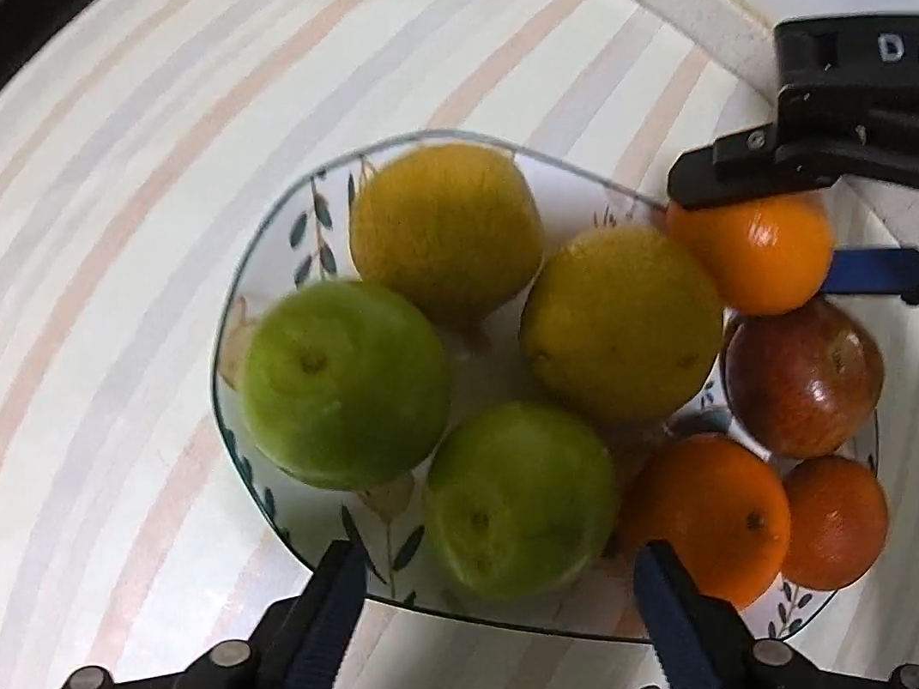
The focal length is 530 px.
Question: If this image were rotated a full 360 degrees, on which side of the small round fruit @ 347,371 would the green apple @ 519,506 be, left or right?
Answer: right

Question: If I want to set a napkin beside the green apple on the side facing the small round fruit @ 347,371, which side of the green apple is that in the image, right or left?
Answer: left

